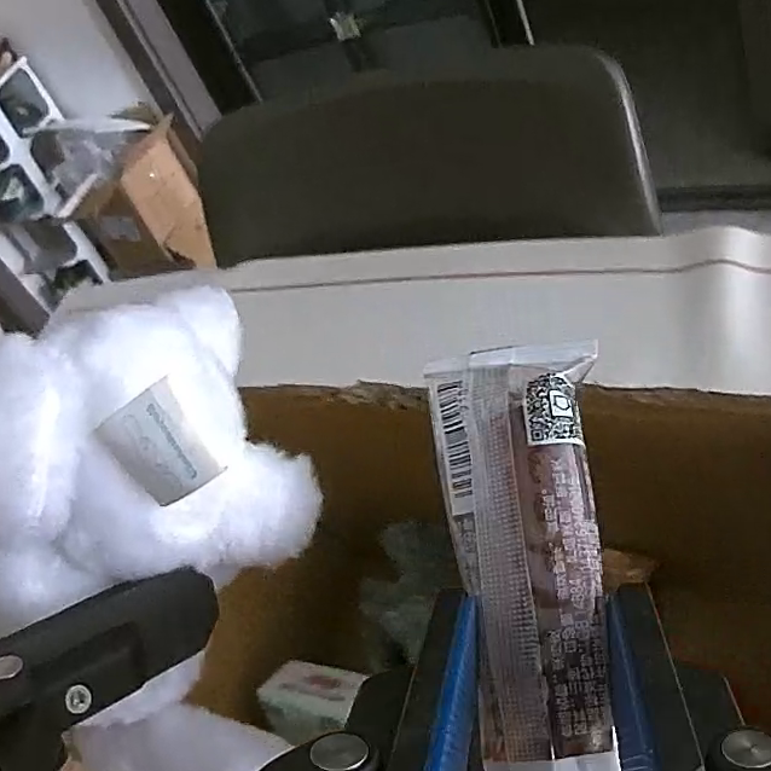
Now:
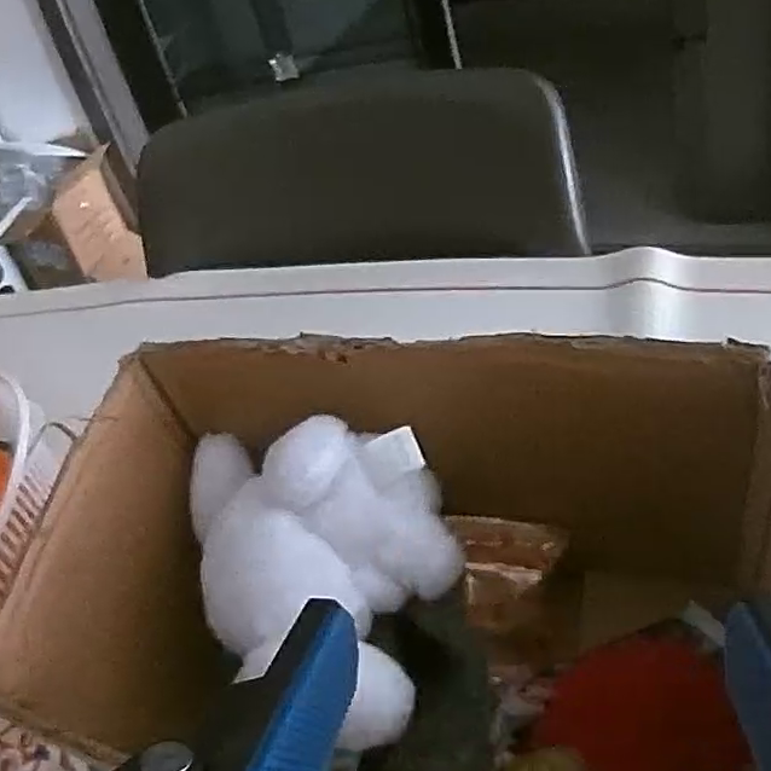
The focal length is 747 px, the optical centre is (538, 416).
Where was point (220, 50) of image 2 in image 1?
[278, 11]
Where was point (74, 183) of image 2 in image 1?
[141, 155]
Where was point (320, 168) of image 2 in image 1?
[382, 155]
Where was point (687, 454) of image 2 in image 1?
[756, 491]
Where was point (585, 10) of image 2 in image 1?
out of view
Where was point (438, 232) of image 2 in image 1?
[506, 215]
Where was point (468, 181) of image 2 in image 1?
[534, 163]
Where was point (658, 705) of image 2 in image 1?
hidden
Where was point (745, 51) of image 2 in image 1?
out of view
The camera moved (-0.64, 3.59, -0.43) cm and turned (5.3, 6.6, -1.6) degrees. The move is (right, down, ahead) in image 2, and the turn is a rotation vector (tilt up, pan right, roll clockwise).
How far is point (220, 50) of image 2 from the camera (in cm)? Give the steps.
Same point in image 1: (278, 11)
Lens distortion: too large to triangulate
Estimated depth ≈ 132.0 cm
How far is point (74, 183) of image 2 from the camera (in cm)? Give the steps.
Same point in image 1: (141, 155)
Lens distortion: too large to triangulate
Estimated depth ≈ 133.6 cm
